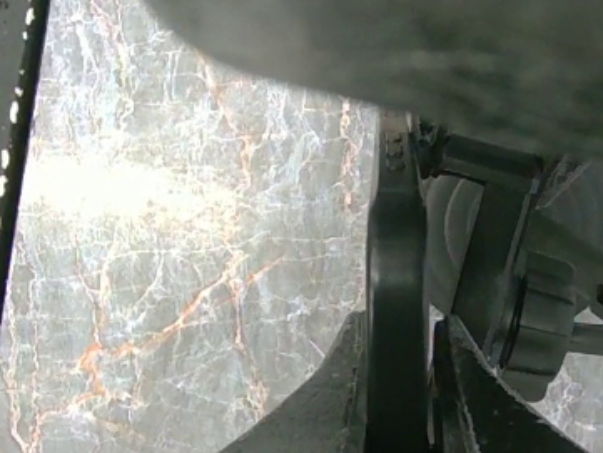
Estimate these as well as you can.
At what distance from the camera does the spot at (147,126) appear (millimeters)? 335 mm
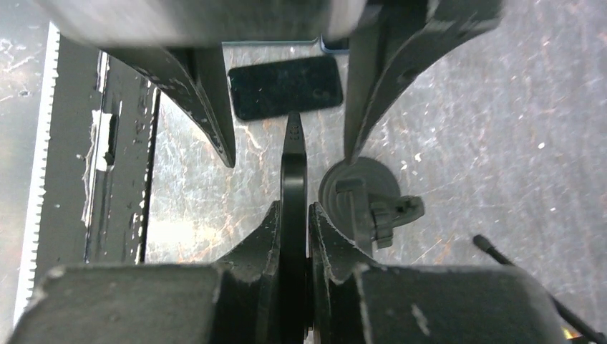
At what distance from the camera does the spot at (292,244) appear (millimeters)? 89 mm
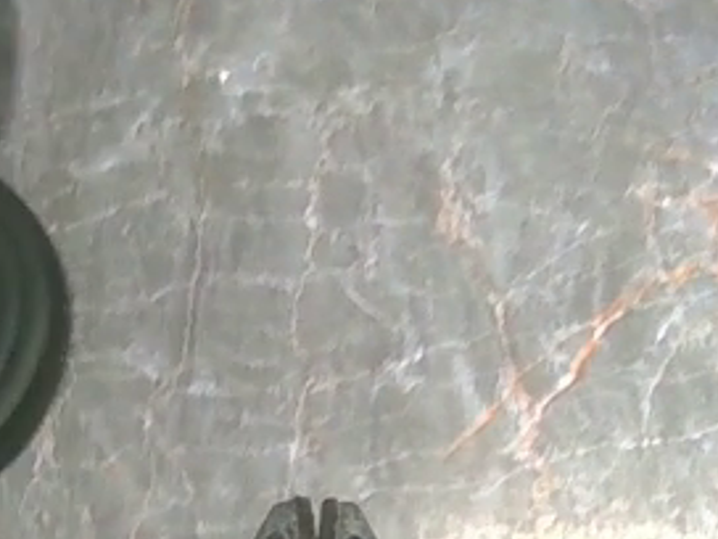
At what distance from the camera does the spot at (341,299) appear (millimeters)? 322 mm
